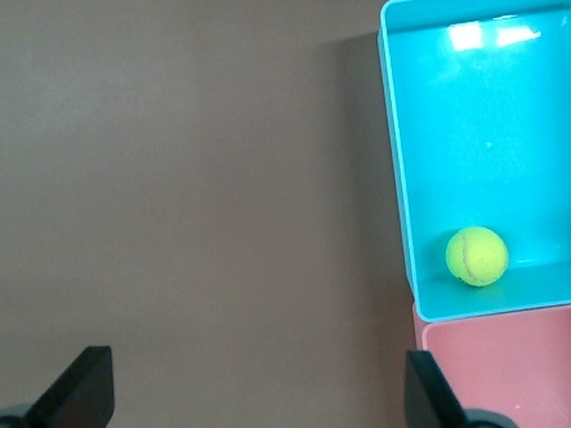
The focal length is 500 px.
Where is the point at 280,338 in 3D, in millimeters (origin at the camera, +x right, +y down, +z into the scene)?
(-6, 151, 621)

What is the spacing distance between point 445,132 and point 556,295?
0.210 m

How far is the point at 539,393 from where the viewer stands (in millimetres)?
615

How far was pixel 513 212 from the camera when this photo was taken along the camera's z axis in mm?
579

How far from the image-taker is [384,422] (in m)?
0.633

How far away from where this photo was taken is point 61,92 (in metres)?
0.584

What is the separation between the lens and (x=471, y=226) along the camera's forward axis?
1.919ft

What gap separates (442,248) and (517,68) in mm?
223

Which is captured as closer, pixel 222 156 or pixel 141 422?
pixel 222 156

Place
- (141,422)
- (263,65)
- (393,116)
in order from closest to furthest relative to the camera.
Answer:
1. (393,116)
2. (263,65)
3. (141,422)

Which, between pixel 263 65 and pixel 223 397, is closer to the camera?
pixel 263 65

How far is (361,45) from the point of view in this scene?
0.556m

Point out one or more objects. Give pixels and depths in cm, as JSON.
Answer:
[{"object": "ball", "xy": [477, 257], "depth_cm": 53.7}, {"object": "blue bin", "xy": [398, 146], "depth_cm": 47.7}]

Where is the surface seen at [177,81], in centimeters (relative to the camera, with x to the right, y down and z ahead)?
(-12.6, -15.4, 57.5)

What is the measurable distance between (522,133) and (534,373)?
0.958 ft

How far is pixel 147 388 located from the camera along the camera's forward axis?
64.2cm

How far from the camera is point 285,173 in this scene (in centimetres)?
58.7

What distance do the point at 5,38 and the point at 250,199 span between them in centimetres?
34.6
